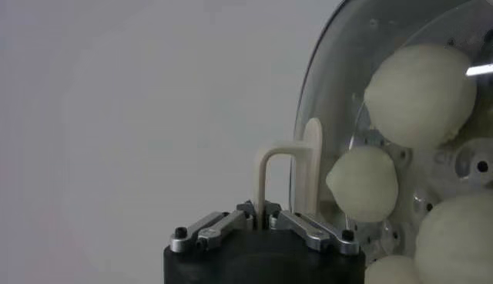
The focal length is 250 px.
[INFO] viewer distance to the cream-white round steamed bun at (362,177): 233 millimetres
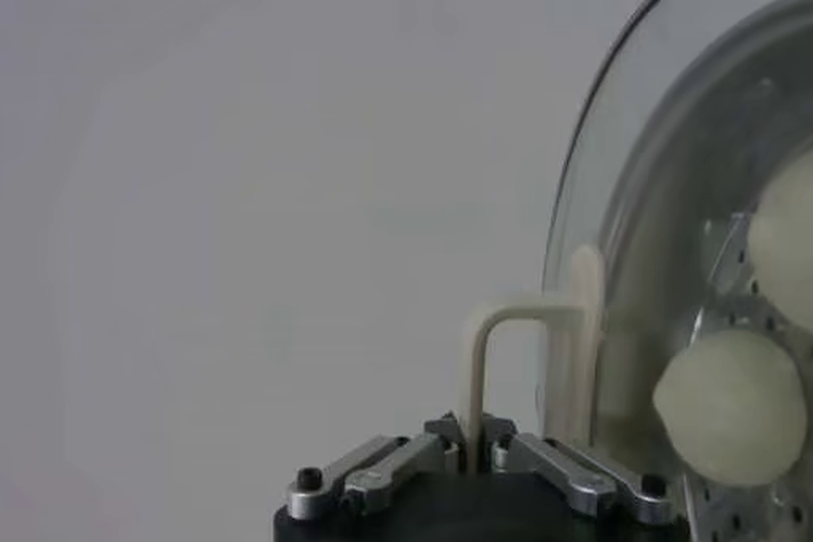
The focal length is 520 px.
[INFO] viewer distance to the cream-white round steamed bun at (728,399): 235 millimetres
